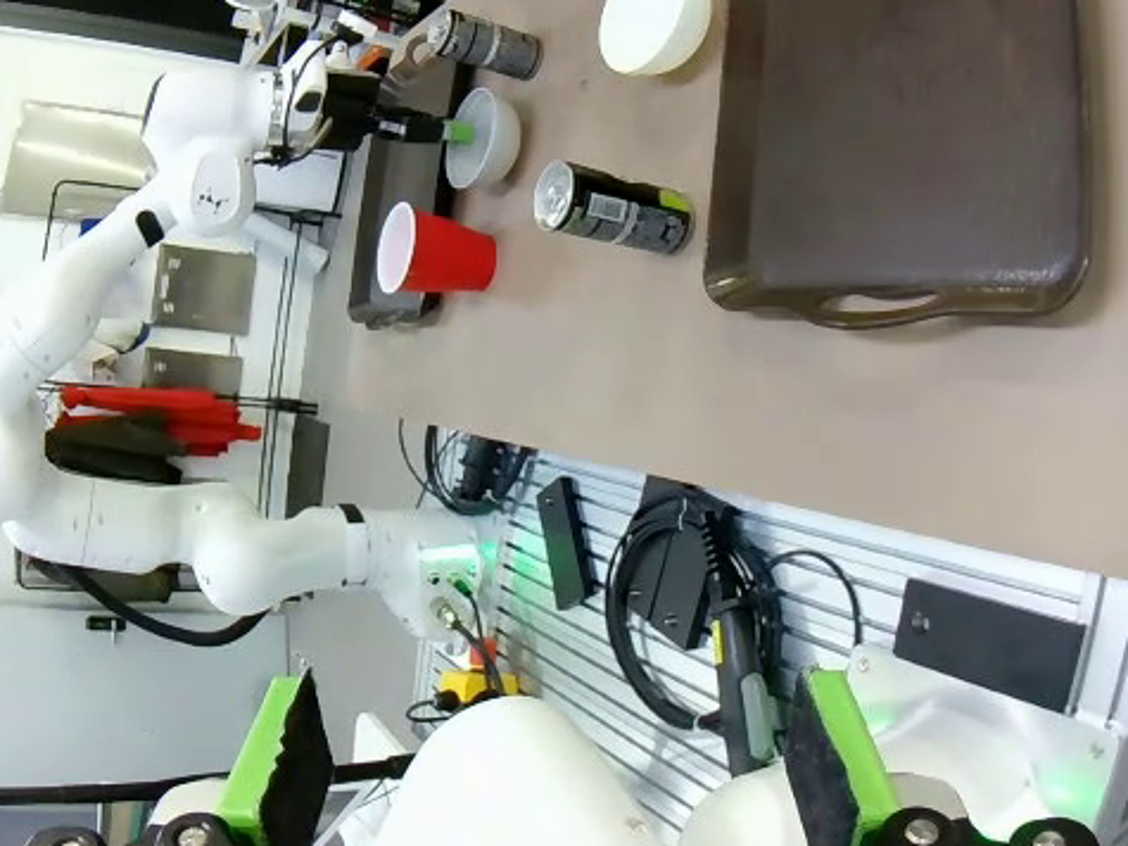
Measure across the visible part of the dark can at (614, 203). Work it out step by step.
Actual size ≈ 4.4 cm
Edges: (606, 240), (619, 182)
Size in pixels = √((619 - 606)² + (240 - 182)²) = 59 px
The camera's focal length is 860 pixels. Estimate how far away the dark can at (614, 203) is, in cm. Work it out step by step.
Distance from the camera = focal length · actual size / size in pixels = 860 · 4.4 / 59 = 64.1 cm
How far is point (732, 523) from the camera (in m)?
0.785
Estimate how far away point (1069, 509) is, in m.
0.380
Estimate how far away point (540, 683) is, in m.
1.054
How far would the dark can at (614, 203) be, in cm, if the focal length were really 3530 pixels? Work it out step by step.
Distance from the camera = focal length · actual size / size in pixels = 3530 · 4.4 / 59 = 263.3 cm
